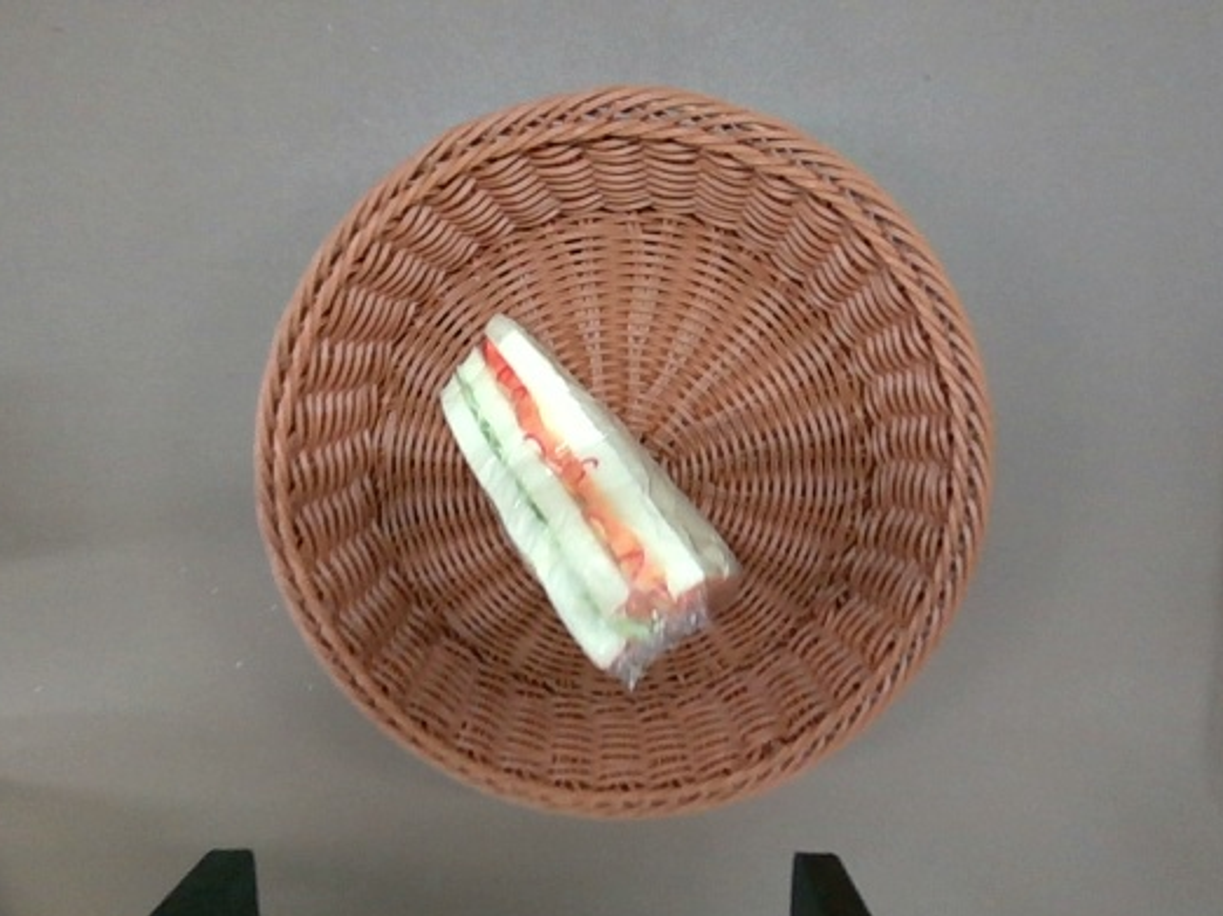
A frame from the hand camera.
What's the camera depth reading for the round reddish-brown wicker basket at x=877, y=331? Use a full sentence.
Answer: The round reddish-brown wicker basket at x=877, y=331 lies at roughly 36.6 centimetres from the camera.
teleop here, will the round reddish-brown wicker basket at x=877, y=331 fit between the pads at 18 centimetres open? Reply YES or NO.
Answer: NO
